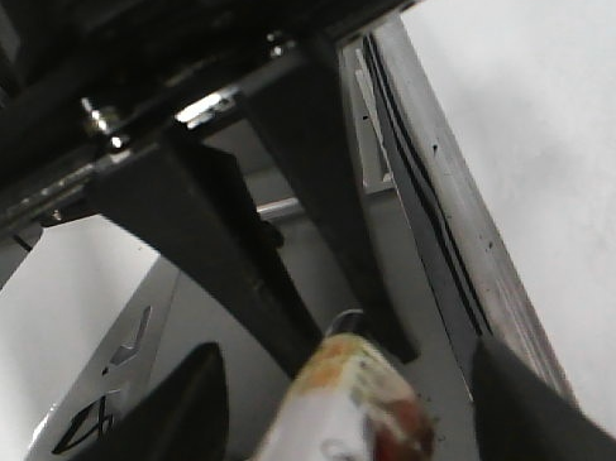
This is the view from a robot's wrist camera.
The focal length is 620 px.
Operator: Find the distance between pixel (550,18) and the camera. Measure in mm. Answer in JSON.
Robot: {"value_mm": 267}
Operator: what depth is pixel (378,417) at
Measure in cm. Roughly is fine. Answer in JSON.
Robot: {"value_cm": 9}
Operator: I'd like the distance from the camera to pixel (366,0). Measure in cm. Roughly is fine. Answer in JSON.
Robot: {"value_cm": 15}
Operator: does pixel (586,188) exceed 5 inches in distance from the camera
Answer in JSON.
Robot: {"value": true}
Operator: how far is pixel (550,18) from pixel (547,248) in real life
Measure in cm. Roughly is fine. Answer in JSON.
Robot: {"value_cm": 10}
